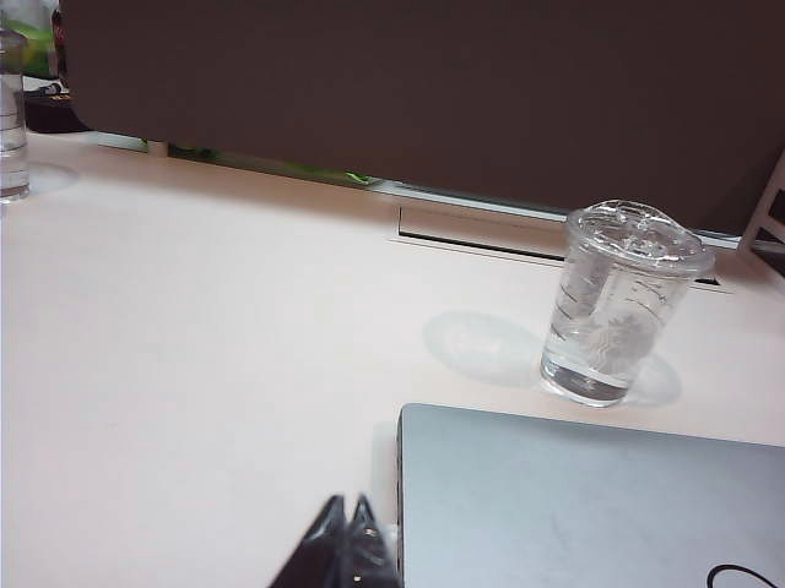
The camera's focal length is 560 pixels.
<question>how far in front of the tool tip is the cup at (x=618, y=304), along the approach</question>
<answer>24.1 centimetres more.</answer>
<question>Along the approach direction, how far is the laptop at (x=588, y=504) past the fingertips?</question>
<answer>Roughly 13.9 centimetres ahead of the tips.</answer>
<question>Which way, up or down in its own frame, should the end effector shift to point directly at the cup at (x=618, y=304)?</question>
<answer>In the gripper's frame, the vertical direction toward the cup at (x=618, y=304) is down.</answer>
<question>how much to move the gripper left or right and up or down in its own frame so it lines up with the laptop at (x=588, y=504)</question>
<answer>Move 10.5 centimetres to the right and 15.8 centimetres down.</answer>
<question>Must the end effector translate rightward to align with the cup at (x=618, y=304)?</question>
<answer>Yes</answer>
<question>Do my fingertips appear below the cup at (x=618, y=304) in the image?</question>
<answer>Yes.</answer>
